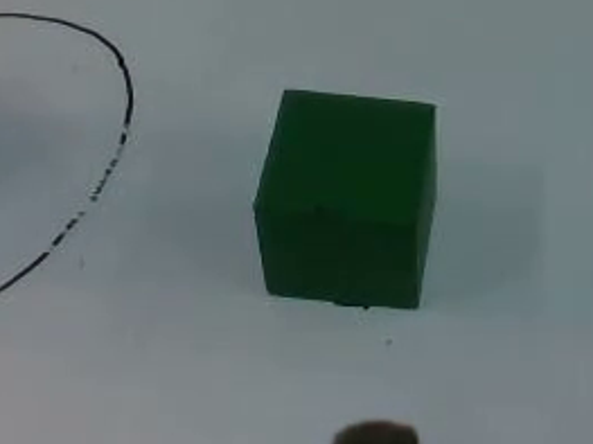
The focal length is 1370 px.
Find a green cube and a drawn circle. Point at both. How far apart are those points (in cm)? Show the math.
Green cube: pixel (350, 174), depth ≈ 41.8 cm
Drawn circle: pixel (10, 140), depth ≈ 49.0 cm
Gap across the image ≈ 12.8 cm
Depth gap = 49.0 - 41.8 = 7.2 cm
Distance = sqrt(gap across the image^2 + depth gap^2) = sqrt(12.8^2 + 7.2^2) = 14.7 cm
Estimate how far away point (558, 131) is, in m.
0.495
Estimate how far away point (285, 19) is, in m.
0.532
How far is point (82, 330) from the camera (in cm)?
43.8
